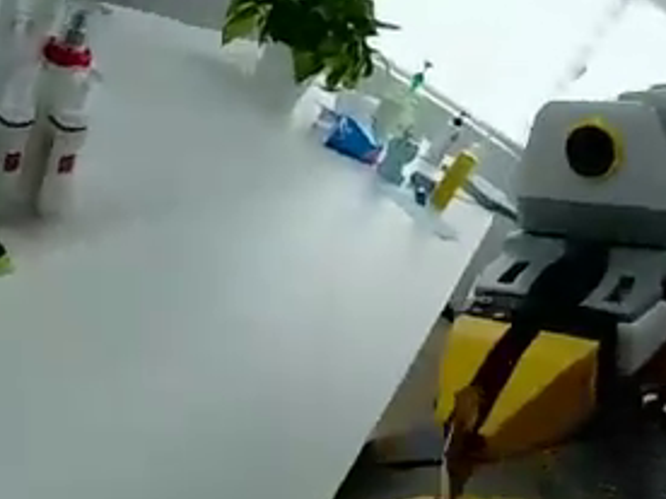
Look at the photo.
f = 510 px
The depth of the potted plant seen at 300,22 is 104.9 cm.
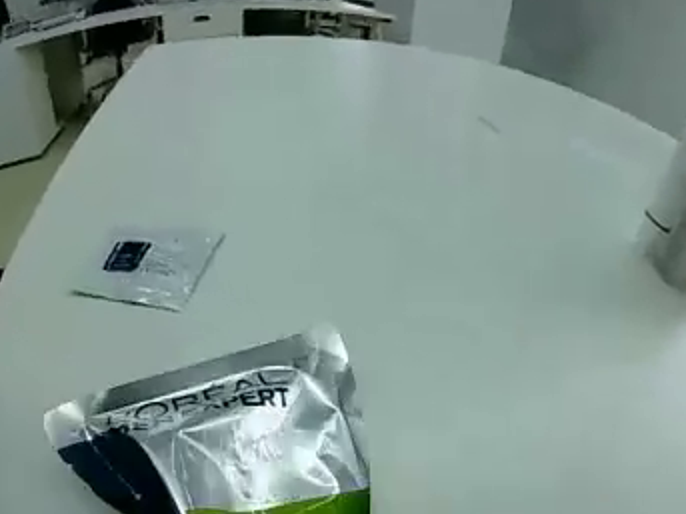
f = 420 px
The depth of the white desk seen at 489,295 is 22.1 cm.
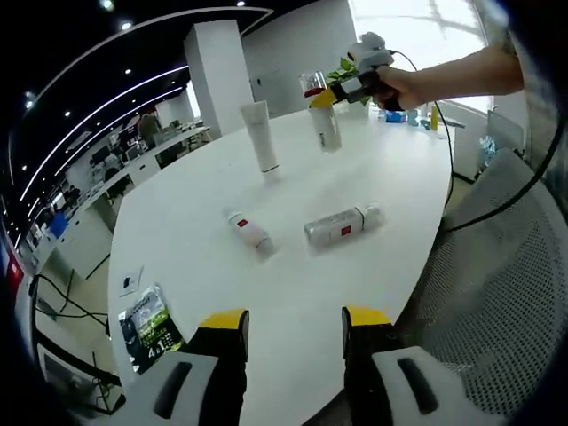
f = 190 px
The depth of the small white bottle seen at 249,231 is 26.6 cm.
